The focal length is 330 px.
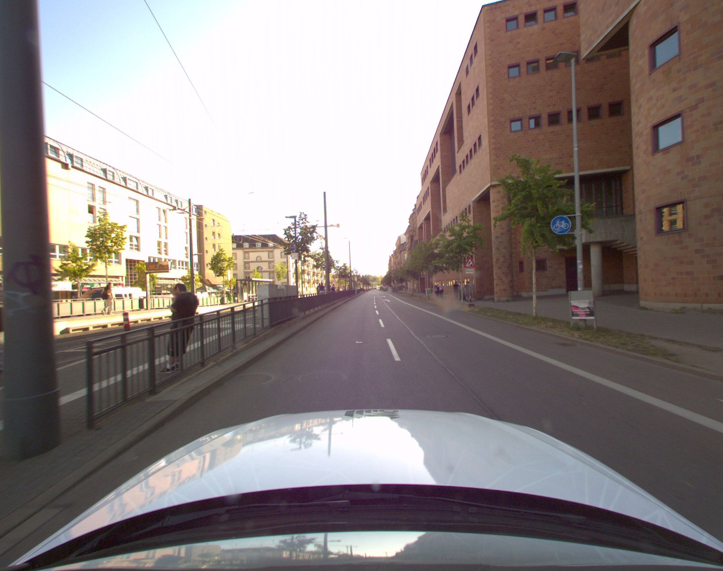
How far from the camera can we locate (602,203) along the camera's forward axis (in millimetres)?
24574

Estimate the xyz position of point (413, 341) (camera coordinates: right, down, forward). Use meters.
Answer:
(1.48, 1.57, 9.29)

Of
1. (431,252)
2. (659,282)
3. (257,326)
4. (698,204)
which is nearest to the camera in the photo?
(257,326)

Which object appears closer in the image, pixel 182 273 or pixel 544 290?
pixel 544 290

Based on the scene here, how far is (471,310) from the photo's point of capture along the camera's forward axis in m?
19.4

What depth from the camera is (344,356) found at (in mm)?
7419

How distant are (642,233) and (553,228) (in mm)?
7268

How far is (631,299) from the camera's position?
17232 mm

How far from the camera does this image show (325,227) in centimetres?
2822

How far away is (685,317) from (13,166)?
16553 millimetres

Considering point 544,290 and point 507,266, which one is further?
point 544,290

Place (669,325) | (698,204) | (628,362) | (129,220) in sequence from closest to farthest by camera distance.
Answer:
(628,362), (669,325), (698,204), (129,220)

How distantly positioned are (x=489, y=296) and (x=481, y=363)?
2301 centimetres

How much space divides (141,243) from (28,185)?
2242 inches

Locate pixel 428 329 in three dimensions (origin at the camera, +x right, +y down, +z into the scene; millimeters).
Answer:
(2400, 1570, 11698)

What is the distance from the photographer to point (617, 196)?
24.3 meters

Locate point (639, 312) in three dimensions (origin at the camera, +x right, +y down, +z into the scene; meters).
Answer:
(11.29, 1.08, 13.12)

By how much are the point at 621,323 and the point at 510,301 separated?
41.2ft

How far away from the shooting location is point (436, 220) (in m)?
48.6

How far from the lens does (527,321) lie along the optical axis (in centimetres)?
1268

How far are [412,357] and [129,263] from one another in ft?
191

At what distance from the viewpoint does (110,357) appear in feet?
12.8

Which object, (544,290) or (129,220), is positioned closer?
(544,290)
